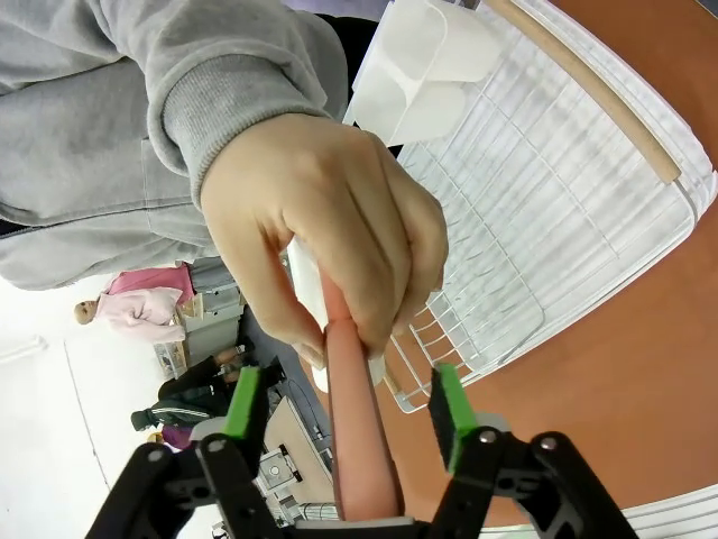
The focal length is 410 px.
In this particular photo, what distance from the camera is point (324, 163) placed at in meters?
0.172

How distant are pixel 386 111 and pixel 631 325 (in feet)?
1.129

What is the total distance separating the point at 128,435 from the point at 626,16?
5759 mm

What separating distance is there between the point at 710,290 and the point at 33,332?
6219 millimetres

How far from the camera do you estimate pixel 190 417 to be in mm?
3599

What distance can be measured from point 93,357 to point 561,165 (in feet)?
19.494

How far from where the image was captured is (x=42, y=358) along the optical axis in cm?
435.0

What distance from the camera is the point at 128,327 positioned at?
8.316 ft

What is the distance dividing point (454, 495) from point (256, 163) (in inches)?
6.14

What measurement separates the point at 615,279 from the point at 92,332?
6087mm

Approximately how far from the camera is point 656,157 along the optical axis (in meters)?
0.187

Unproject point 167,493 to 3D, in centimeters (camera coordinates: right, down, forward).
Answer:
(-5.3, 5.9, 9.2)

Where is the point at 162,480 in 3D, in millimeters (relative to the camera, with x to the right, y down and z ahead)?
(-52, 54, 90)

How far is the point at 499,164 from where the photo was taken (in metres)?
0.451

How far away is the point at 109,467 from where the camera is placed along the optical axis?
13.467 ft

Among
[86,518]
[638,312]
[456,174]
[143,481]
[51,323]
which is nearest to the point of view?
[143,481]

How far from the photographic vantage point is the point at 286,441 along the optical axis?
223.8 centimetres

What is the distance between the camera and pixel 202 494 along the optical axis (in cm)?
9.6

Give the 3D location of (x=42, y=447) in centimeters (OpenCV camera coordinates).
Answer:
(-417.3, 222.8, 381.2)

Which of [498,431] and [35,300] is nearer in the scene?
[498,431]

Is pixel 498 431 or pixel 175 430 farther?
pixel 175 430

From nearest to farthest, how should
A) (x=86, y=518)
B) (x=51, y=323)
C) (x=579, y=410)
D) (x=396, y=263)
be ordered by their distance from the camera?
(x=396, y=263) → (x=579, y=410) → (x=86, y=518) → (x=51, y=323)

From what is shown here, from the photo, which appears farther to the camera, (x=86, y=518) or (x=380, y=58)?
(x=86, y=518)
